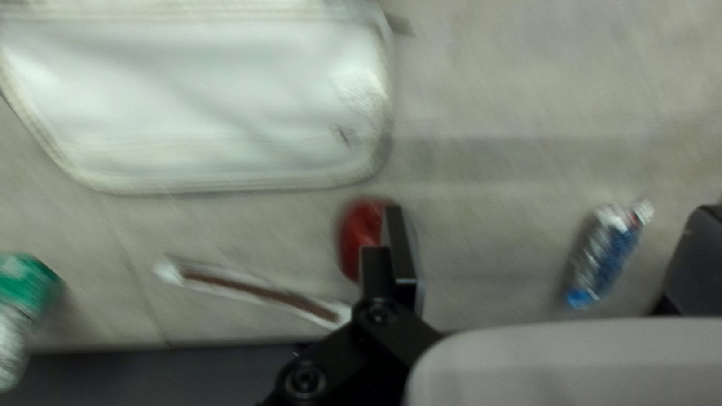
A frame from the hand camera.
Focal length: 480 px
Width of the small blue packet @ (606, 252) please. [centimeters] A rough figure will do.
about 5 centimeters
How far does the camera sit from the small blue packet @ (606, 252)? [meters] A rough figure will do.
about 0.48 meters
